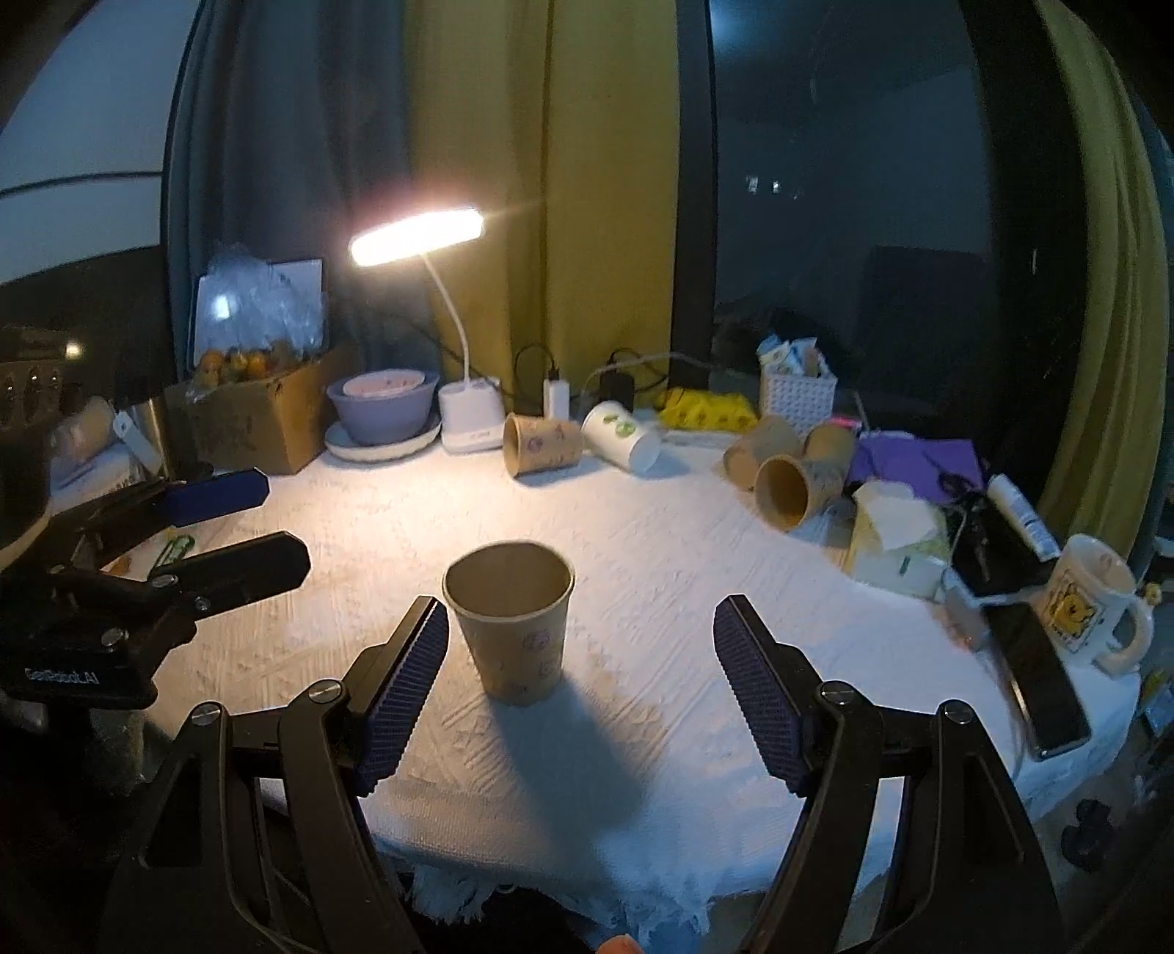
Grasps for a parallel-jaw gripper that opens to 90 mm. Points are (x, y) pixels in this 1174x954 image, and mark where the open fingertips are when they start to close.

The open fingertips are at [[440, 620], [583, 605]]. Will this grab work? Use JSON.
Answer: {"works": true}

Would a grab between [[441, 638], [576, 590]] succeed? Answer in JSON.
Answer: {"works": true}

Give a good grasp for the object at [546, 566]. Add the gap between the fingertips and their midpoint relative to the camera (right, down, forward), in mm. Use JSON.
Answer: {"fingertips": [[435, 619], [587, 603]], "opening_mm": 90, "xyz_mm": [-41, 76, 254]}

